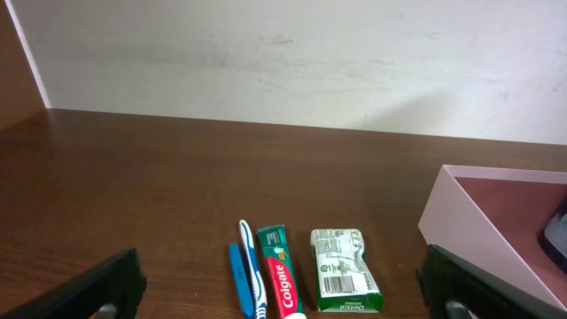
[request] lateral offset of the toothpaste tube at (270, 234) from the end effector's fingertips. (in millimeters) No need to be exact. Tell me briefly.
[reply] For the toothpaste tube at (270, 234): 16 millimeters to the left.
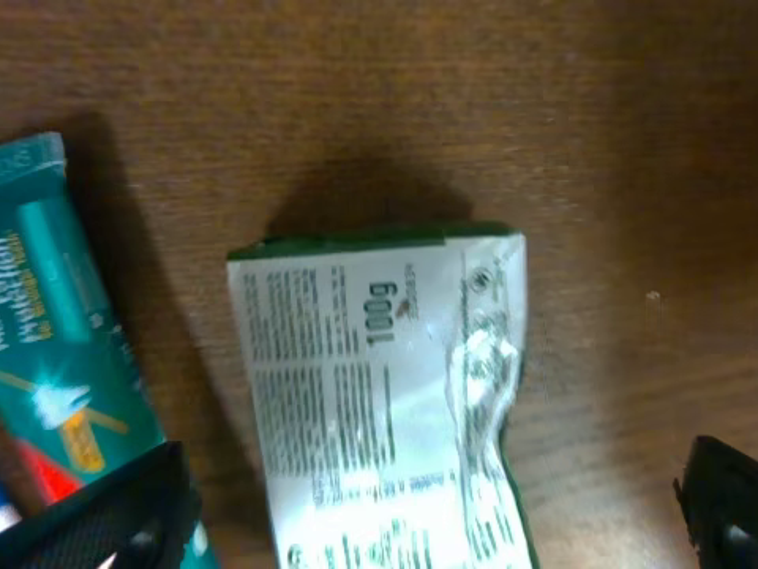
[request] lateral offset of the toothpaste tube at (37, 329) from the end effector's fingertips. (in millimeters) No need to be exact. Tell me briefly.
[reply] For the toothpaste tube at (37, 329): 77 millimeters to the left.
